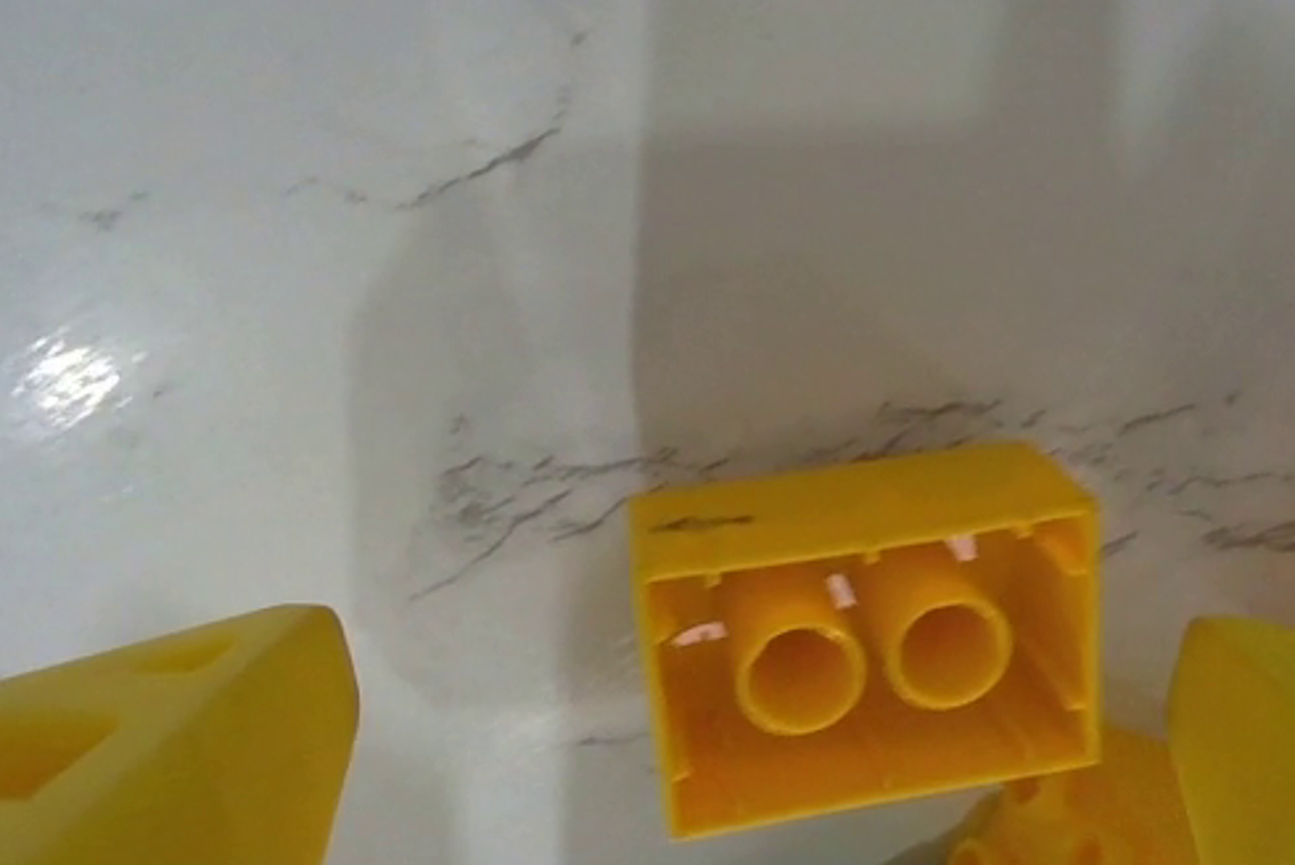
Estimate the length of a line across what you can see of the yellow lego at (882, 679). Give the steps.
Real size: about 3.6 cm
Opposite edges: (852, 466), (899, 796)
Size in the image = sqrt((899 - 852)^2 + (796 - 466)^2) = 333 px
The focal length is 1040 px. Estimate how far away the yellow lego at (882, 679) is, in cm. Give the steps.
Depth = focal length * real size / size in the image = 1040 * 3.6 / 333 = 11.2 cm
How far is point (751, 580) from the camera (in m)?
0.107
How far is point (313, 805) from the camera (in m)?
0.089
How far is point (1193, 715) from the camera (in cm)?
9.1
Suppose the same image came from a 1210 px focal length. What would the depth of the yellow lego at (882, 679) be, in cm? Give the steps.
Depth = focal length * real size / size in the image = 1210 * 3.6 / 333 = 13.1 cm
